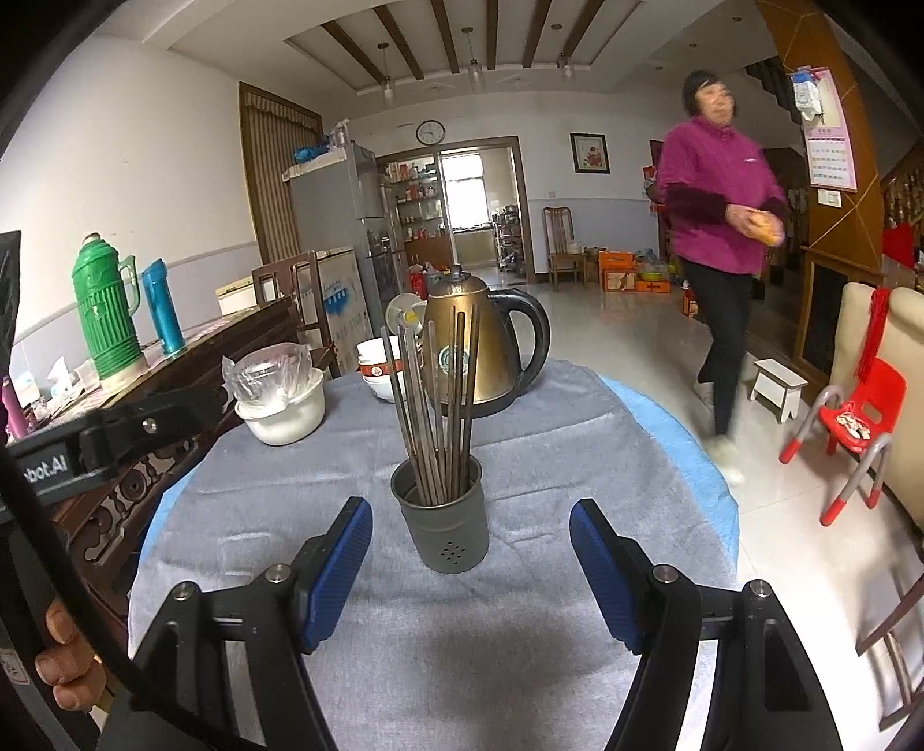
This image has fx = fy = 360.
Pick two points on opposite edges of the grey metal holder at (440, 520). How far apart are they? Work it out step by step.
Real span: about 7.3 cm
Opposite edges: (404, 520), (486, 510)
Span in pixels = sqrt((486 - 404)^2 + (520 - 510)^2) = 83 px
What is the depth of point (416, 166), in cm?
384.0
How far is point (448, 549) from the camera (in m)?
0.304
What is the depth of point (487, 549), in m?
0.337
